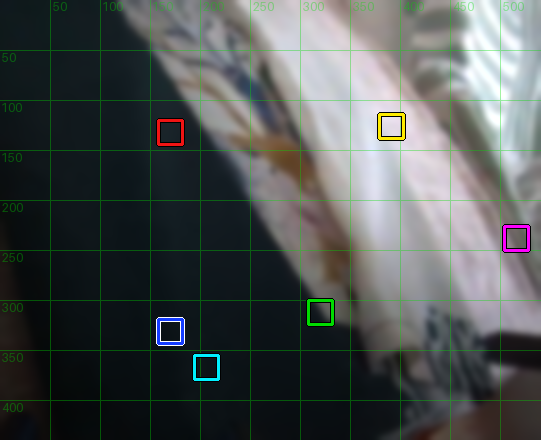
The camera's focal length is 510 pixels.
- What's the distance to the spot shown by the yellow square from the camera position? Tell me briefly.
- 426 mm from the camera.
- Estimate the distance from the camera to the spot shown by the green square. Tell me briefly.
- Somewhere near 185 mm.
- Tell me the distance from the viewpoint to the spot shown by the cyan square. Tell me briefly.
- That's 143 mm.
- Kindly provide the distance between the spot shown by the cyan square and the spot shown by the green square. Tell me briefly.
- 57 mm
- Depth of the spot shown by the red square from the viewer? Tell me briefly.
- Somewhere near 196 mm.
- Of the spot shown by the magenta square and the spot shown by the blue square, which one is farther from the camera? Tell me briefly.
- The spot shown by the magenta square is deeper.
